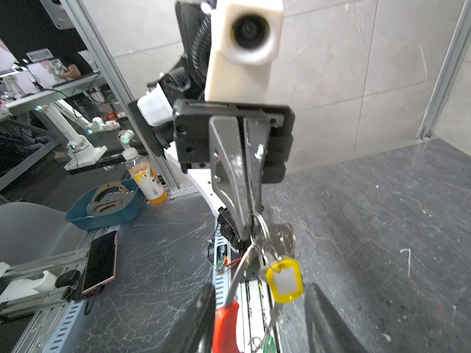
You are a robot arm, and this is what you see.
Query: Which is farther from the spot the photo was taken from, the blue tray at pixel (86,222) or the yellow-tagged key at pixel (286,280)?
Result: The blue tray is further away.
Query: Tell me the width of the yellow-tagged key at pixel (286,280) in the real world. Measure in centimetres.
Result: Around 1.9 centimetres, I'd say.
